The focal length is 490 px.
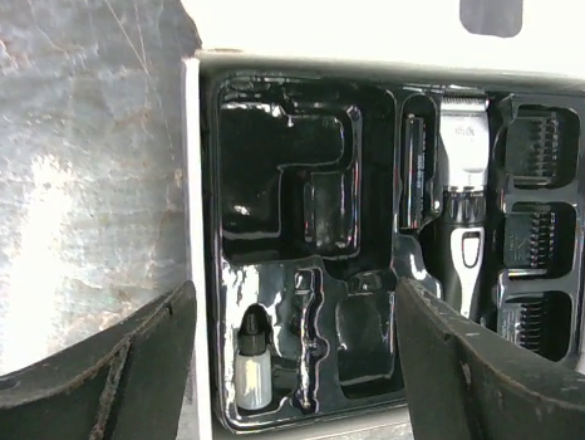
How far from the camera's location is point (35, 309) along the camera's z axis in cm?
28.1

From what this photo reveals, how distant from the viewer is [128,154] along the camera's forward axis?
287mm

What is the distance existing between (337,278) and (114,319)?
0.444 feet

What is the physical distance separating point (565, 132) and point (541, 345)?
14.3 cm

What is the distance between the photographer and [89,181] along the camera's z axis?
282 mm

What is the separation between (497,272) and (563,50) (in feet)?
0.465

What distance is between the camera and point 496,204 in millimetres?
311

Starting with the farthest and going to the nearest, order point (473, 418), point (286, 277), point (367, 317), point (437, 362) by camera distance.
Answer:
point (367, 317), point (286, 277), point (437, 362), point (473, 418)

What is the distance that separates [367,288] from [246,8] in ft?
0.538

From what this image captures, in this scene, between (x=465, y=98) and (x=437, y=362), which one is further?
(x=465, y=98)

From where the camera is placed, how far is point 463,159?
0.301 m

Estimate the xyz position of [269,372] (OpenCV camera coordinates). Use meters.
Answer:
(-0.013, 0.085, 0.271)

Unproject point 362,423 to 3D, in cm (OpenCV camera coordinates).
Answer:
(4.1, 12.0, 28.8)

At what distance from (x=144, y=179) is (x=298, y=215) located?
94 mm

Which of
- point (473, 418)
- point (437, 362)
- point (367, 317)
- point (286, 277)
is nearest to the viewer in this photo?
point (473, 418)

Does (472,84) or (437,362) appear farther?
(472,84)

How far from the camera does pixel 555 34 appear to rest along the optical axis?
0.295 m

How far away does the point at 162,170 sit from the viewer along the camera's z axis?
11.57 inches

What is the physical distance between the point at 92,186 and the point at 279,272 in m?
0.119

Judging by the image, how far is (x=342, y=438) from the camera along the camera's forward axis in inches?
13.74

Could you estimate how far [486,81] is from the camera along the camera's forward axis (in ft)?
0.990

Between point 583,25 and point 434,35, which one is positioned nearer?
point 434,35

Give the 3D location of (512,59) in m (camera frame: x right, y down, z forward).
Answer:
(0.130, -0.094, 0.288)
